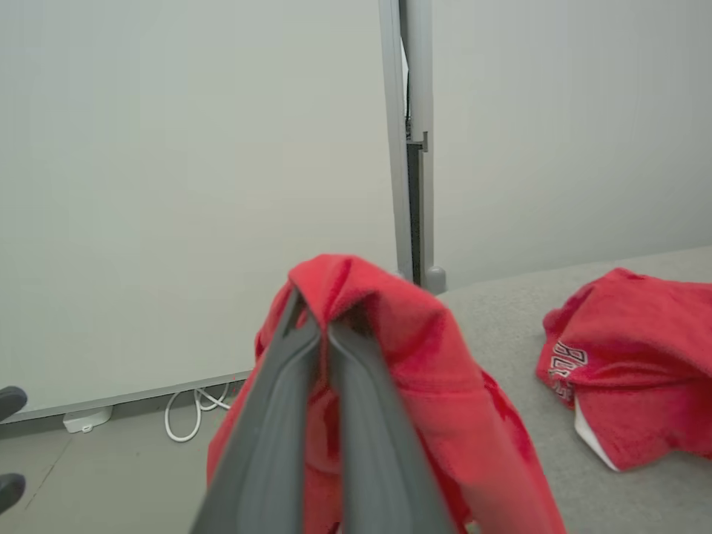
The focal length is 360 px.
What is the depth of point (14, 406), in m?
0.136
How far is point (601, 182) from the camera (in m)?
0.675
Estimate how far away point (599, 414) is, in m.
0.222
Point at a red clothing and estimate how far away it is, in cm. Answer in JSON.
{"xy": [674, 354], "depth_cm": 18.4}
